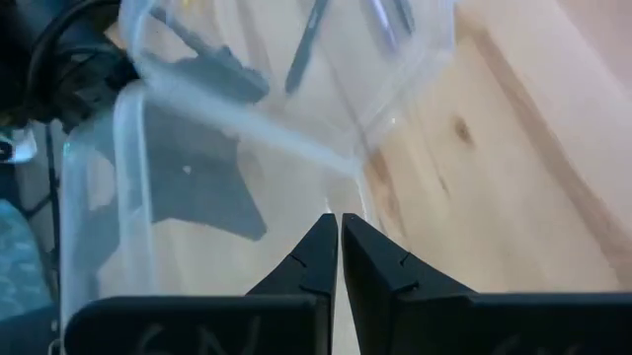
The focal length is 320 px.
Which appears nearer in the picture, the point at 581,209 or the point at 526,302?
the point at 526,302

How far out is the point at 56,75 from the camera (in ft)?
0.538

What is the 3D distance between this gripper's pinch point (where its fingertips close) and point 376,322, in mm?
40

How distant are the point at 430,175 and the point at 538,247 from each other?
8.1 centimetres

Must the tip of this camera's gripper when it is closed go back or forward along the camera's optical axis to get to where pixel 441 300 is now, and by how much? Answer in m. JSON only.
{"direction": "back", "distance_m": 0.061}

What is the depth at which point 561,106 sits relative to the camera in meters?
0.208

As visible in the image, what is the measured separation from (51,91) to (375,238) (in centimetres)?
18.3

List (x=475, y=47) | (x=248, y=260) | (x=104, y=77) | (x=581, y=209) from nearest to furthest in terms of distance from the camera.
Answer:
1. (x=104, y=77)
2. (x=581, y=209)
3. (x=475, y=47)
4. (x=248, y=260)

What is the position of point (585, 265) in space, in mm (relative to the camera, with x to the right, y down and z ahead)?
(163, 53, 192)

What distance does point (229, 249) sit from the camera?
1.014 feet

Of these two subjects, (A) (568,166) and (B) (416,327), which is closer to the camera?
(B) (416,327)

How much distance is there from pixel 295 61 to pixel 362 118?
91mm

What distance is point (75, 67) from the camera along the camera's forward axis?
167 millimetres

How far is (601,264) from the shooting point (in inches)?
7.45

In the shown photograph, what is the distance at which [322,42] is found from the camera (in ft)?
0.964

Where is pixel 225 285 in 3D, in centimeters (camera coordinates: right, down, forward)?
(-8.4, 10.2, 30.5)

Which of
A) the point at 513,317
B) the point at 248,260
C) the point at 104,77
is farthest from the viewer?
the point at 248,260

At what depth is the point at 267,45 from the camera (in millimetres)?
321

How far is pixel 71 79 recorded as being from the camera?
0.166 metres

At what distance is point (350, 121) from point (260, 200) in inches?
4.31

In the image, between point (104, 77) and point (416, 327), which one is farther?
point (104, 77)

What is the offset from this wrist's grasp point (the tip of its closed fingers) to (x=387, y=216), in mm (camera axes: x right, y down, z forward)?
(45, 11, 138)

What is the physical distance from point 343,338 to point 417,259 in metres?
0.206

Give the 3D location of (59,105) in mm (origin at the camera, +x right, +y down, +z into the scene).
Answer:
(-135, -39, 169)

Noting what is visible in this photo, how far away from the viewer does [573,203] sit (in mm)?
199

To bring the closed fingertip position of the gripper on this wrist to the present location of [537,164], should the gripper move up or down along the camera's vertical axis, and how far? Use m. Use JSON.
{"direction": "up", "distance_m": 0.028}

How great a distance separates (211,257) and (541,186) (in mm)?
281
